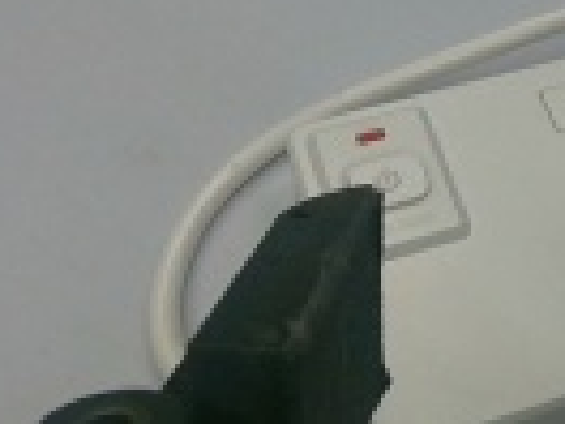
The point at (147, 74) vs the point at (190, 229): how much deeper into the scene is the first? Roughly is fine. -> That's about 4 cm.
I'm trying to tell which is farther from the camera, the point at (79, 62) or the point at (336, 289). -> I think the point at (79, 62).
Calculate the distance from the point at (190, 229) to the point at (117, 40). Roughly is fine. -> Roughly 7 cm in a straight line.
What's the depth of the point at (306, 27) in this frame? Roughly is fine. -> It's 28 cm away.
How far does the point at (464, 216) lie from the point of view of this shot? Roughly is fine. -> The camera is 20 cm from the point at (464, 216).
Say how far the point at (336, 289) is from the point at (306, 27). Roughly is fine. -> Somewhere around 20 cm.
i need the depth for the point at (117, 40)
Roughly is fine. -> Approximately 28 cm.
